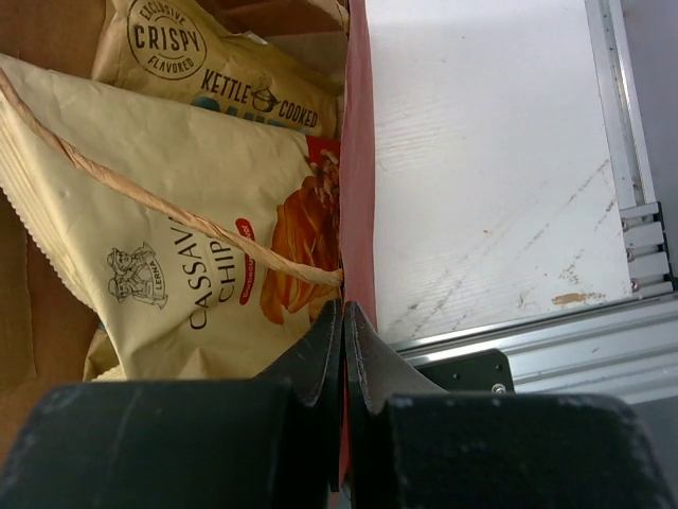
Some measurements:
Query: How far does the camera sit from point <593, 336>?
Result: Around 39.0 centimetres.
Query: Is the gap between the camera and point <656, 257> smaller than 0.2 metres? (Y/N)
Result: N.
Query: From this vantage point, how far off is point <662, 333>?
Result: Around 38.6 centimetres.
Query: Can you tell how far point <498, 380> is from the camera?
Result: Around 38.8 centimetres.
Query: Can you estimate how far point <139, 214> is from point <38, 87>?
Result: Around 6.3 centimetres.
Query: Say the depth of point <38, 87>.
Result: Around 17.0 centimetres.
